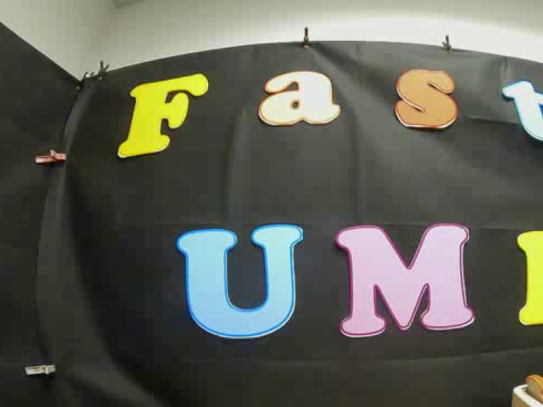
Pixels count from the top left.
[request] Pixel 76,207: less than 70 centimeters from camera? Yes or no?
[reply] no
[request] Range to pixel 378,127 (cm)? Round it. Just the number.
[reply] 97
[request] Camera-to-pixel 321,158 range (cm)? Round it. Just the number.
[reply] 95
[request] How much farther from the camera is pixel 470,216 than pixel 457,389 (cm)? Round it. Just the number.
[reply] 16
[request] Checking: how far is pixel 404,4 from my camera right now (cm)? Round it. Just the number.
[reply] 125
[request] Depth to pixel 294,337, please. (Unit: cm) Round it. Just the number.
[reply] 78
